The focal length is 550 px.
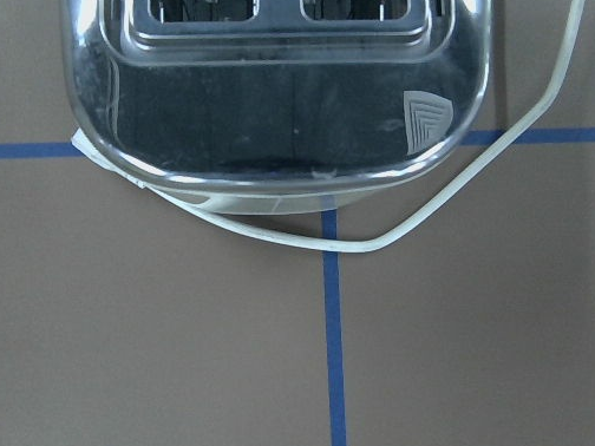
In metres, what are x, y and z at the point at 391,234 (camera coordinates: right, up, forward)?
(0.064, -0.008, 0.380)

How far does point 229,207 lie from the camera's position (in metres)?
0.30

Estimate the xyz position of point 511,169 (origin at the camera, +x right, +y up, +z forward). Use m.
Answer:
(0.149, 0.038, 0.388)

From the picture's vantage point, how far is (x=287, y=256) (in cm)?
37.7

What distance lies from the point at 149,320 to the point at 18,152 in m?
0.15

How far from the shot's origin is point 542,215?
1.268 feet

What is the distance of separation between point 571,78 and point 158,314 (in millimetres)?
333

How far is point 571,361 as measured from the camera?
381mm

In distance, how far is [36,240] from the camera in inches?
14.62

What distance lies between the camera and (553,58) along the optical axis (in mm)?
394

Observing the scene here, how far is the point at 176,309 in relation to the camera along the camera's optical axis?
372 mm

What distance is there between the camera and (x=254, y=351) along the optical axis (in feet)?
1.22

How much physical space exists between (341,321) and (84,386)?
0.18 metres

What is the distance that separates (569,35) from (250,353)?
1.041 ft

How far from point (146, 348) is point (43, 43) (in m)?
0.23

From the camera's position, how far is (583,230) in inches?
15.24

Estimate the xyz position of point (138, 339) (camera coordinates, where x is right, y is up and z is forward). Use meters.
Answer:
(-0.108, -0.079, 0.370)

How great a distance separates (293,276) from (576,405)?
207 mm
